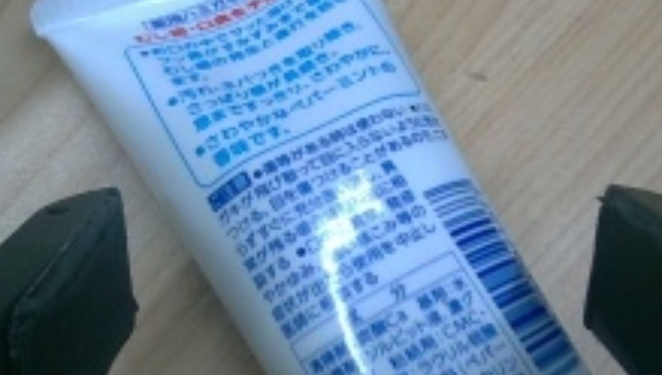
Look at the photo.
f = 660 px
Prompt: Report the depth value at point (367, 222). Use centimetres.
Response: 9.6 cm

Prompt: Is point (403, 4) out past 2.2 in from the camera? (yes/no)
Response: yes

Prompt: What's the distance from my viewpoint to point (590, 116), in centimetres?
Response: 13.6 cm

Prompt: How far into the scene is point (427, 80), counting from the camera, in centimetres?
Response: 13.3 cm

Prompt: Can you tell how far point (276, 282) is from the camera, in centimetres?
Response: 9.4 cm

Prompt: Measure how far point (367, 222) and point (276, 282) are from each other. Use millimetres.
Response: 16 mm

